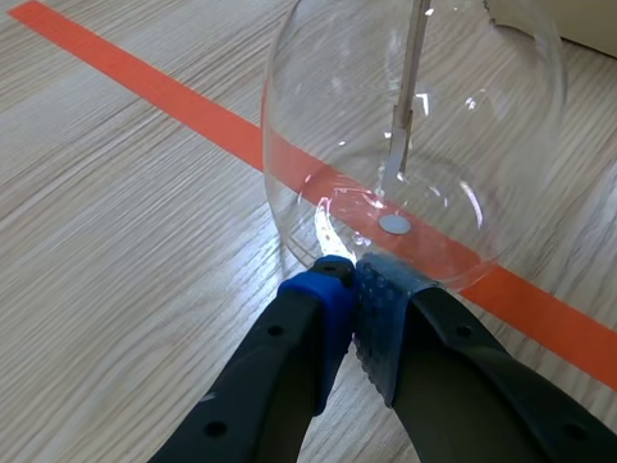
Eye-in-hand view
Given pixel (48, 274) and the orange tape at (159, 86), return the one farther from the camera.
Answer: the orange tape at (159, 86)
Given pixel (288, 200) and pixel (156, 462), return the one farther from the camera.
Answer: pixel (288, 200)
Given pixel (228, 179) and pixel (53, 348), return the one farther from the camera.
Answer: pixel (228, 179)
Given pixel (465, 230) and pixel (612, 119), return the one farther from the camera.
Answer: pixel (612, 119)
